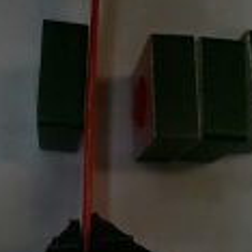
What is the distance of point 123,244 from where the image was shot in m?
0.11

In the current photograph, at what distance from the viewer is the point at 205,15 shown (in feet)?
0.65

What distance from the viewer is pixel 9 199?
154mm

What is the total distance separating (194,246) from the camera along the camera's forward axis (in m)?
0.17

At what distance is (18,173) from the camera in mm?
158

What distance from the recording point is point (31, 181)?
0.519 feet

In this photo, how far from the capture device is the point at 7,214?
152 mm
